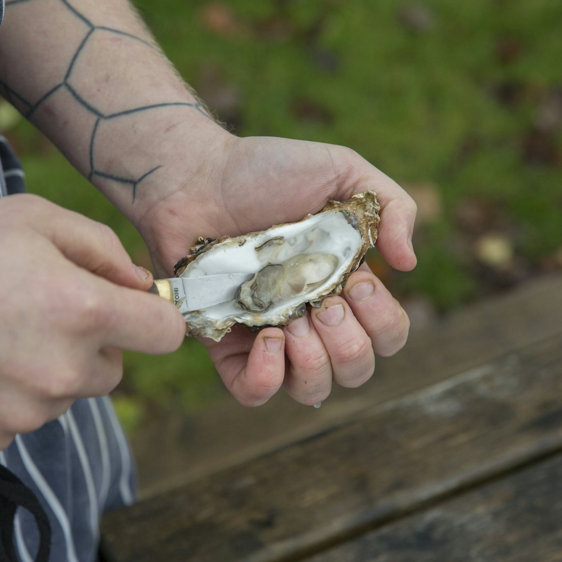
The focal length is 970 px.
A gripper closing on the oyster near (x=282, y=265) needs an opening of about 46 millimeters.
Based on the photo, the length of the oyster near (x=282, y=265) is estimated at 108 millimeters.
